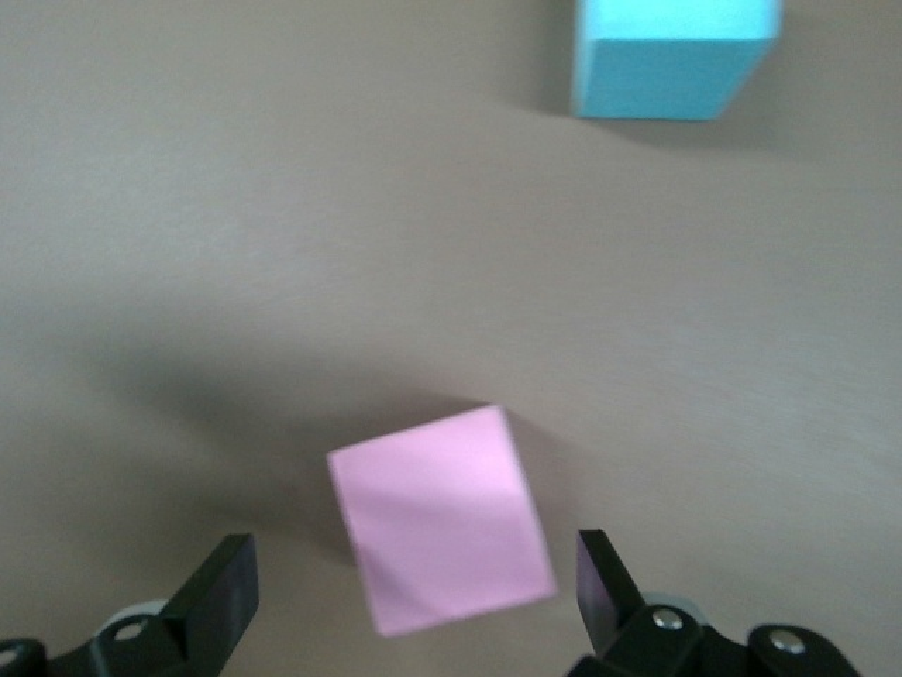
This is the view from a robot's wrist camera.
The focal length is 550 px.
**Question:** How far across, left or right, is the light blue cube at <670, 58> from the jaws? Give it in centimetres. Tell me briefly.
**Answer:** 8.9 cm to the right to line up with the light blue cube at <670, 58>.

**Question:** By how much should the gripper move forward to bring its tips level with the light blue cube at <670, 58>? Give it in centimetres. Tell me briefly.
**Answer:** 4.9 cm.

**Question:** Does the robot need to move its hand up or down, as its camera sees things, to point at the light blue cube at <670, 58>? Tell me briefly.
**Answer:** It has to go up to point at the light blue cube at <670, 58>.

